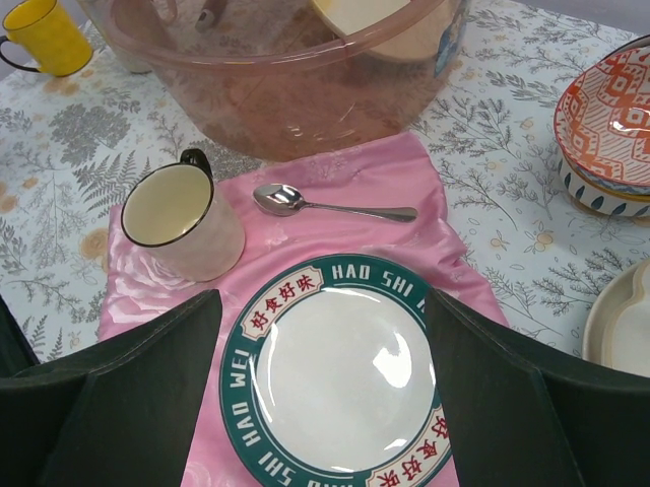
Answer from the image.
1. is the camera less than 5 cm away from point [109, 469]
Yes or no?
no
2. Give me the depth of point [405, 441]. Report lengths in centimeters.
The range from the camera to point [405, 441] is 29.2 cm.
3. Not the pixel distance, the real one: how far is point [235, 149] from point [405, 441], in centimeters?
The 3D distance between point [235, 149] and point [405, 441] comes to 35.0 cm.
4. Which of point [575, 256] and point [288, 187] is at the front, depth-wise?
In the comparison between point [575, 256] and point [288, 187], the closer to the camera is point [575, 256].
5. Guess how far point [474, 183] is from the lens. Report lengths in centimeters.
The camera sees point [474, 183] at a depth of 39.9 cm.
